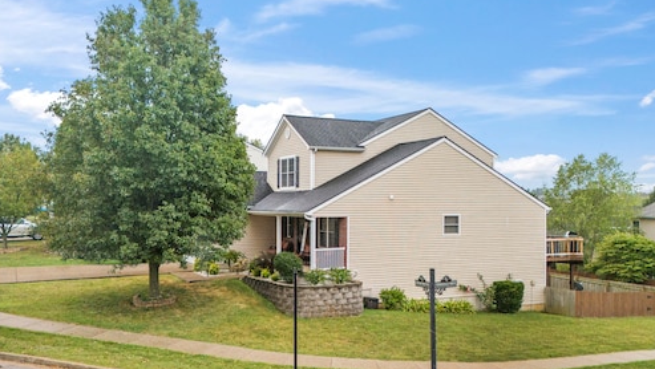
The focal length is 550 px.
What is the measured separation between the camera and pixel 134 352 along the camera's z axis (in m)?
13.0

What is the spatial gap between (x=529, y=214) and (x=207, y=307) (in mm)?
14295

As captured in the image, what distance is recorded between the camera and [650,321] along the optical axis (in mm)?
20378

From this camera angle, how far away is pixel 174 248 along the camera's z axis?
17.0 metres

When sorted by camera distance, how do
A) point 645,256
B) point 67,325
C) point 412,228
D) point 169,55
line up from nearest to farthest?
point 67,325 < point 169,55 < point 412,228 < point 645,256

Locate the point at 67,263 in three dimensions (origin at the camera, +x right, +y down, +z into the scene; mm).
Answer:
(-12972, 3949, 27717)

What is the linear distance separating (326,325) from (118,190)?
7.33 m

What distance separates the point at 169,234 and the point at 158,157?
7.46ft

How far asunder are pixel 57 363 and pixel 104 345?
5.09 feet

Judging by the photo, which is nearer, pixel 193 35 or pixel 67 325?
pixel 67 325

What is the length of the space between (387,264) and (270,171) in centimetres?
974

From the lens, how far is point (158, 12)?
18.3 metres

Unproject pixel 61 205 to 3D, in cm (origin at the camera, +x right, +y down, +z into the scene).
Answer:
(-862, 67, 1811)

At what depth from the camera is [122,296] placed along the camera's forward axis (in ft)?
62.5

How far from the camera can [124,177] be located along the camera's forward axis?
15.8 metres

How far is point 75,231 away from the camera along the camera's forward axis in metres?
16.9

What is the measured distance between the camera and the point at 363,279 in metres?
20.6

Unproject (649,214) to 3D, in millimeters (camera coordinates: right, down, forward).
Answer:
(26399, 2456, 44788)

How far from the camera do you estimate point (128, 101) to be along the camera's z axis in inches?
662

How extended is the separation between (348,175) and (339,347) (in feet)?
34.8

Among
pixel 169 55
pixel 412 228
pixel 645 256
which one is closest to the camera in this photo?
pixel 169 55

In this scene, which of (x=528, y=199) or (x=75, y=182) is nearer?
(x=75, y=182)

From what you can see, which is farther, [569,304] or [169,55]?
[569,304]
